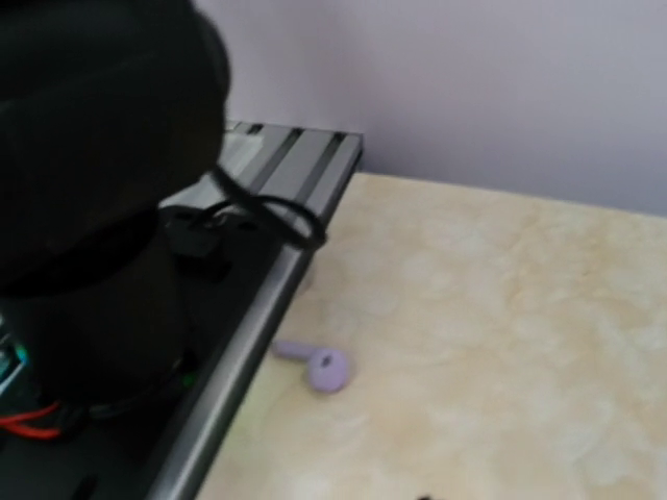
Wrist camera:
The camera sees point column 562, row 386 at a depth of 7 inches.
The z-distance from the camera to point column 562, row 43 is 11 inches.
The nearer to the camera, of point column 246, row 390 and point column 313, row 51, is point column 246, row 390.
